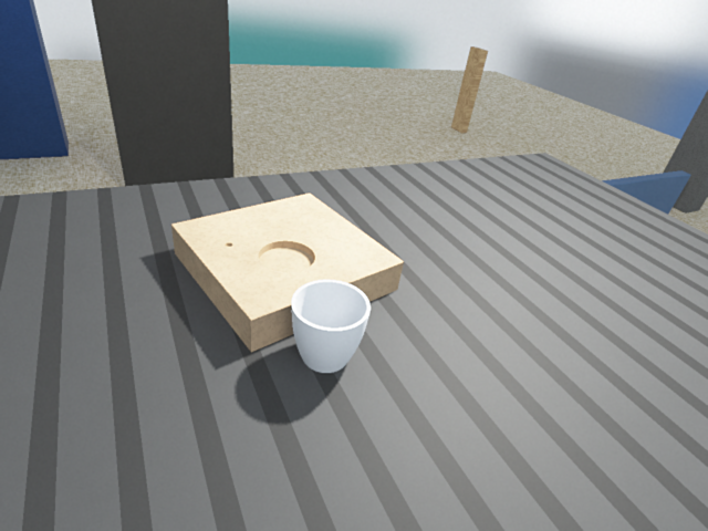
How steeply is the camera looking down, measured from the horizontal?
Roughly 34 deg.
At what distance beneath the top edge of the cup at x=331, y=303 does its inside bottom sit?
Roughly 5.0 cm.
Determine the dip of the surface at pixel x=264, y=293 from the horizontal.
Roughly 0 deg.
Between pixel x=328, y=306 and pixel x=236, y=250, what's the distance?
Roughly 10.6 cm.
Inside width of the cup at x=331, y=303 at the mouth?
Roughly 5.3 cm.
